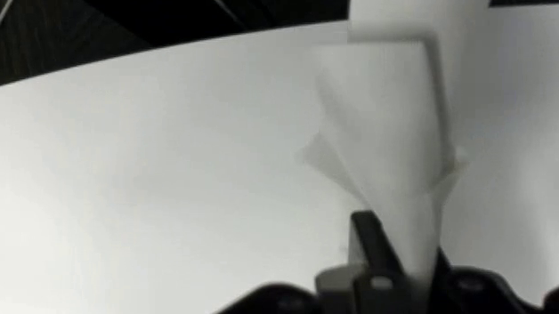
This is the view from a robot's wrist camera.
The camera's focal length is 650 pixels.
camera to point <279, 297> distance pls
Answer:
Around 0.118 metres
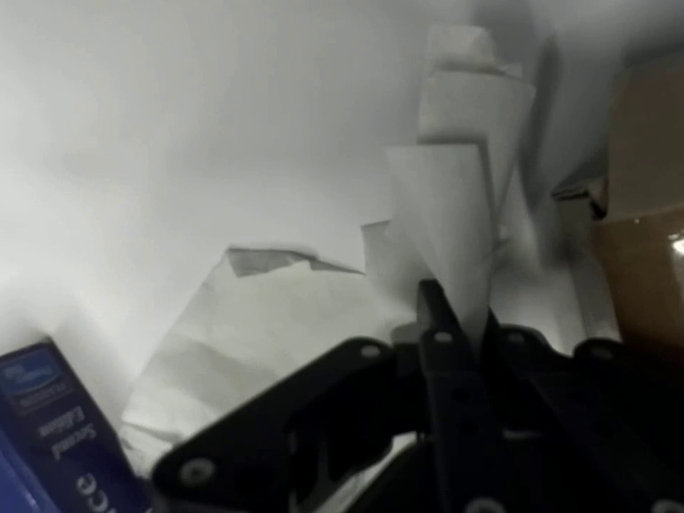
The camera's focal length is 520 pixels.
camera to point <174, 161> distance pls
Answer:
Around 0.195 metres
